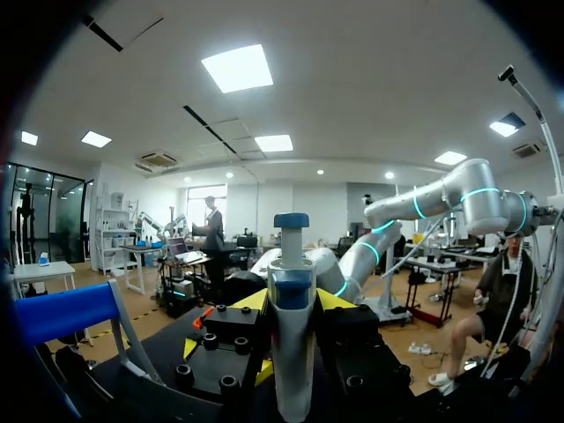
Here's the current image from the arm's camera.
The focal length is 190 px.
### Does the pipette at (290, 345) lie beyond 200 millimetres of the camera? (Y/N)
N.

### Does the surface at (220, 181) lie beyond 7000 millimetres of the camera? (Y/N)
N.

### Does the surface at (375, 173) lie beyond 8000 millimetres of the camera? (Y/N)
N.

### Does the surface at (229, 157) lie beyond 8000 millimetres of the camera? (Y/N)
N.

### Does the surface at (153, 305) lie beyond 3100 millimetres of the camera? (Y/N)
N.

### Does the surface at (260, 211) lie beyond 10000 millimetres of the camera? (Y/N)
N.

